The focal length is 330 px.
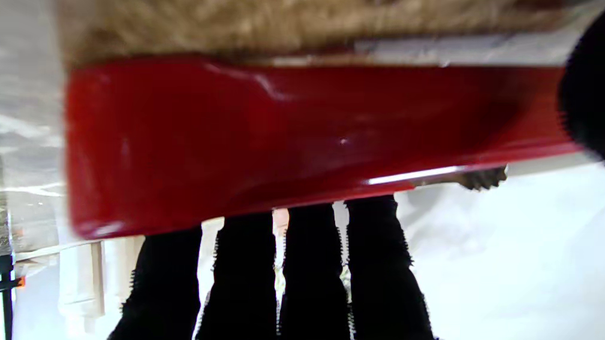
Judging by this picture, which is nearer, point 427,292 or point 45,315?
point 427,292

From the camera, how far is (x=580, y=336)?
532 millimetres

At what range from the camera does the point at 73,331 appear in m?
0.75

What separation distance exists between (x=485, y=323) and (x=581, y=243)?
0.715ft

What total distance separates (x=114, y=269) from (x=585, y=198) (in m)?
0.94

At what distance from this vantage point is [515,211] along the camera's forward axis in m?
0.58

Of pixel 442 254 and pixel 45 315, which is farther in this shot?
pixel 45 315

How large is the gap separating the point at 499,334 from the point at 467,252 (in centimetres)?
14.5

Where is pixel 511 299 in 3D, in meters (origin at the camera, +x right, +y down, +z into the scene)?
(0.369, 0.228, 0.570)

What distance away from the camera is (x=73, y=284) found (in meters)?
0.74

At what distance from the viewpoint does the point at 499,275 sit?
57.9 cm

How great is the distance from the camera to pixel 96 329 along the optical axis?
0.73 metres

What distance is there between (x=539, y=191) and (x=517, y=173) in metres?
0.05

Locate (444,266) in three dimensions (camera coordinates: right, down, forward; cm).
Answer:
(26.1, 17.6, 60.0)

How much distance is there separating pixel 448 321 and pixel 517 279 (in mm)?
142

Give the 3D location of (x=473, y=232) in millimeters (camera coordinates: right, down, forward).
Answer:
(315, 115, 595)

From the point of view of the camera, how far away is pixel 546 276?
1.839 ft

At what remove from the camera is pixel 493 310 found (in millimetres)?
576

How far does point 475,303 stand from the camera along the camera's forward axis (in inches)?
22.99

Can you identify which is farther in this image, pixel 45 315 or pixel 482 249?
pixel 45 315

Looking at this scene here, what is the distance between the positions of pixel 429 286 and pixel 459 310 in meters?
0.07
